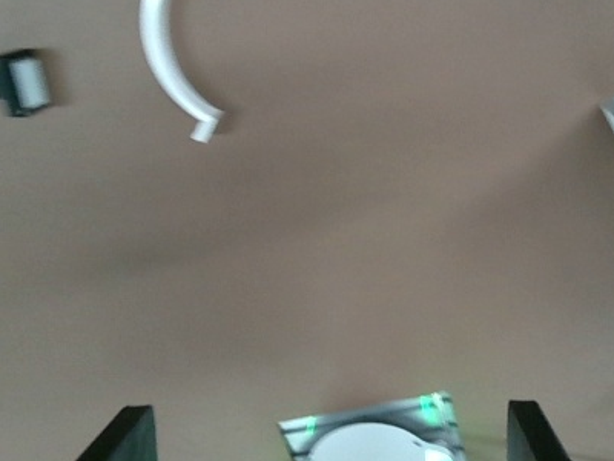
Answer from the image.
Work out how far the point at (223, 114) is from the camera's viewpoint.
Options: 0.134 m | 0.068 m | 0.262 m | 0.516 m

0.516 m

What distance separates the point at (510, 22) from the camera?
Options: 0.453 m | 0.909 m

0.453 m

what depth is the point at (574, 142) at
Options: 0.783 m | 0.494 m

0.494 m

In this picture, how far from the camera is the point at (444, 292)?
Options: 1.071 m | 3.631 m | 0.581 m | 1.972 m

0.581 m

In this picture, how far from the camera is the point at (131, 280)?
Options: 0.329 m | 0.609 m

0.609 m

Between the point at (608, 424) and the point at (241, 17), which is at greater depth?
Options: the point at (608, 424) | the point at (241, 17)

the point at (608, 424)

